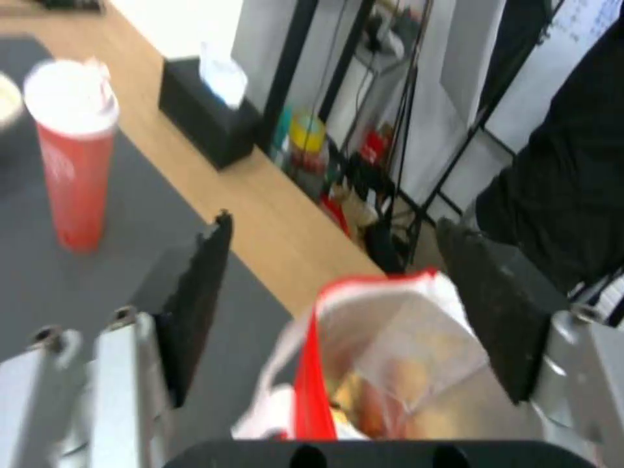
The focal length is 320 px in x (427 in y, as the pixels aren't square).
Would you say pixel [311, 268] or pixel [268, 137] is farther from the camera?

pixel [268, 137]

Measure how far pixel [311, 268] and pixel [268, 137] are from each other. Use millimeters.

about 372 mm

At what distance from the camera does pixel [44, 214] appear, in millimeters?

about 493 mm

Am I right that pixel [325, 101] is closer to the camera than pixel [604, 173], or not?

no

